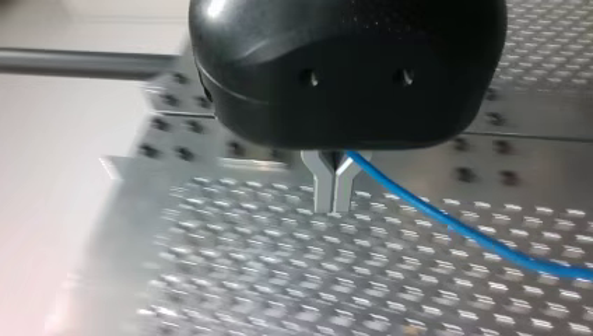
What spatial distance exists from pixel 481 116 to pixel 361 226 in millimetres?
144

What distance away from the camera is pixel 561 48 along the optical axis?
0.392 m

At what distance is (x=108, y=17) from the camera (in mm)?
1702

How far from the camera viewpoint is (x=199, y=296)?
261 millimetres

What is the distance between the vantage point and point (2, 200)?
1119mm

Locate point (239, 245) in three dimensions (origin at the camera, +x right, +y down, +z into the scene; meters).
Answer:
(-0.041, 0.043, 0.281)

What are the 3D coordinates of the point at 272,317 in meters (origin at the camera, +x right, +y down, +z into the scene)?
(-0.017, 0.080, 0.250)

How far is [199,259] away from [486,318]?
0.177 m

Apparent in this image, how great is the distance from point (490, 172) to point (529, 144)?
0.044 meters

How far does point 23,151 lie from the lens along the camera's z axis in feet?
4.084

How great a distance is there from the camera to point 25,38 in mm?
1678

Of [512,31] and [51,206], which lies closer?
[512,31]

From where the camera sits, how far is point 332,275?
26.5cm

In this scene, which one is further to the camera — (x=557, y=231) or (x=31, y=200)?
(x=31, y=200)

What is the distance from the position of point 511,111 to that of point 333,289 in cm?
21.1

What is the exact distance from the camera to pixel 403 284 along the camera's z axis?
25.8 centimetres

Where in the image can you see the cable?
(448, 223)

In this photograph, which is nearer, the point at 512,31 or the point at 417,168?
the point at 417,168
